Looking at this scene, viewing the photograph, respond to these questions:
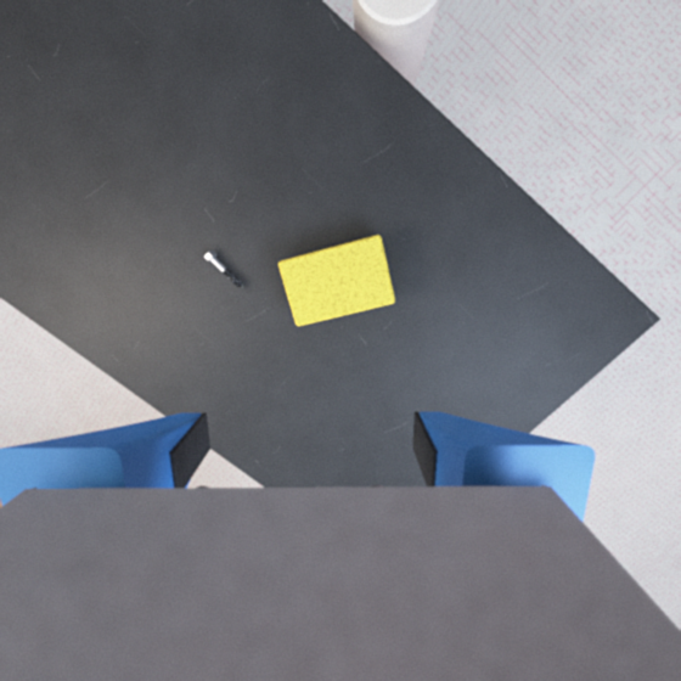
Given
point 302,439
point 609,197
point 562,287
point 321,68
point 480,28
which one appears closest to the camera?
point 321,68

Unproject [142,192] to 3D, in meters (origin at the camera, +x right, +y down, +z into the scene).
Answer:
(-0.230, -0.172, 0.413)

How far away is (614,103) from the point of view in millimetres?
1086

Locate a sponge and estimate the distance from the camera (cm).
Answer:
(337, 281), 38.4 cm

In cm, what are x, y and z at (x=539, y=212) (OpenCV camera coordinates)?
(21.7, -14.0, 38.7)

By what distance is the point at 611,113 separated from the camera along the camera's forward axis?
3.587 ft

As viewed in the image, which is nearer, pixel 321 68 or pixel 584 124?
pixel 321 68

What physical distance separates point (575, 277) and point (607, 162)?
1.056 m

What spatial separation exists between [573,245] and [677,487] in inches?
64.96

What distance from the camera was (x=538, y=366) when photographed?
1.423 ft

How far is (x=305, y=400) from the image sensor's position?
0.470 m

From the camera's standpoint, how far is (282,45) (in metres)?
0.362

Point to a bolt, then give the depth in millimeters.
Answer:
[223,268], 420 millimeters

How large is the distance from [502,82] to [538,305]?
1.050 metres

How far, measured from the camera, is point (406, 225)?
0.401 metres

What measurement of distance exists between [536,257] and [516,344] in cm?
10.3

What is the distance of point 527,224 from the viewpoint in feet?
1.282

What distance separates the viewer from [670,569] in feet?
5.011

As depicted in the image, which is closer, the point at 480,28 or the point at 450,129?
the point at 450,129
